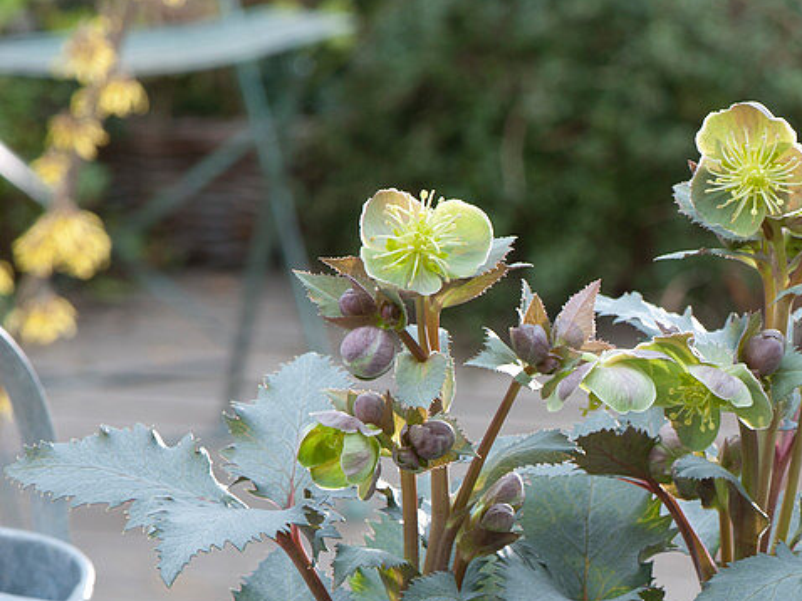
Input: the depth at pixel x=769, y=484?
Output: 1.045 m
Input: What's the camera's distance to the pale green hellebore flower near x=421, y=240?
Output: 0.968 m
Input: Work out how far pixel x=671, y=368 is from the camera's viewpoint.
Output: 0.987 m
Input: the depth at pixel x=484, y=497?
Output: 1.035 m
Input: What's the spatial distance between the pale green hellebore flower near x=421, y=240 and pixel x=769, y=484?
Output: 0.162 m
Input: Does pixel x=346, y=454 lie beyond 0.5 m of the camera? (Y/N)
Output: Y
